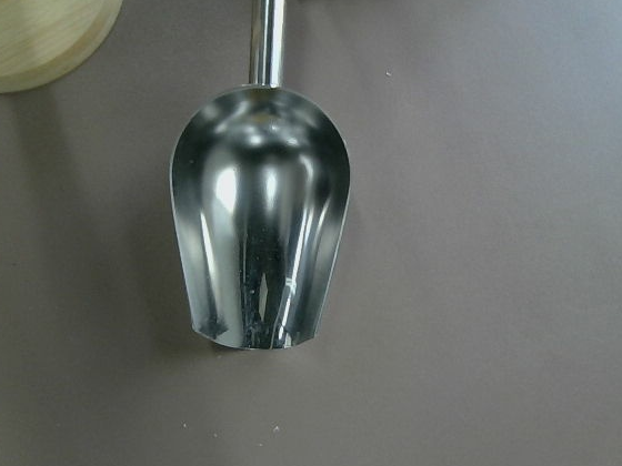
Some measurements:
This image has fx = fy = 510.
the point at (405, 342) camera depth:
0.31 metres.
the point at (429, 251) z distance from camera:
0.32 metres.
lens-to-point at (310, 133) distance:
0.28 metres.
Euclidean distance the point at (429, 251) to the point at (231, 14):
0.19 metres.
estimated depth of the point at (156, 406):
0.30 metres.
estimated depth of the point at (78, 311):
0.30 metres.
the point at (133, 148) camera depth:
0.32 metres.
